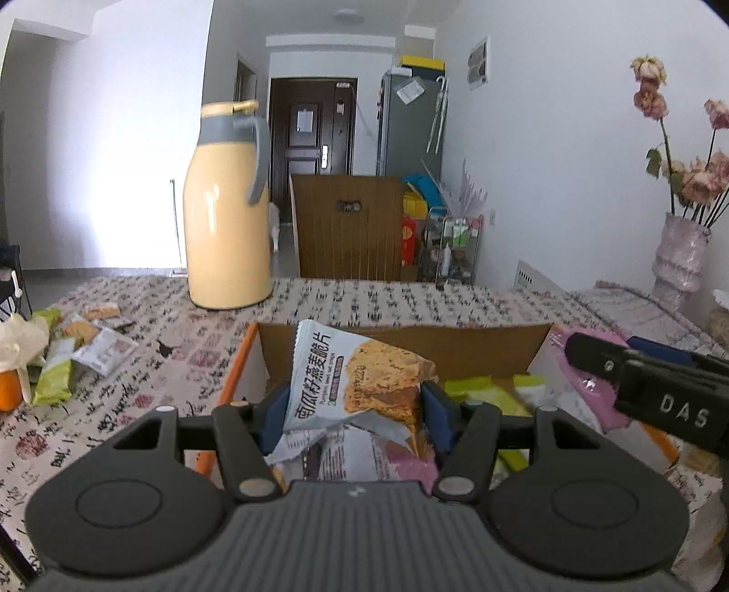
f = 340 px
Tell me how far into the scene the orange-edged cardboard box at 237,364 sits, measured from the camera. (Use none if it's out of view.)

24.9 cm

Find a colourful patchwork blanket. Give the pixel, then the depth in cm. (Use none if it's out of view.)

none

What's the distance from my viewpoint to point 163,372?

33.6 cm

Where in the image do you see a patterned tablecloth, and how far from the camera (in cm)? (Use none if it's out of view.)

374,298, 56.5 cm

How far into the scene is point 626,254, counting from the camera?

79.4 cm

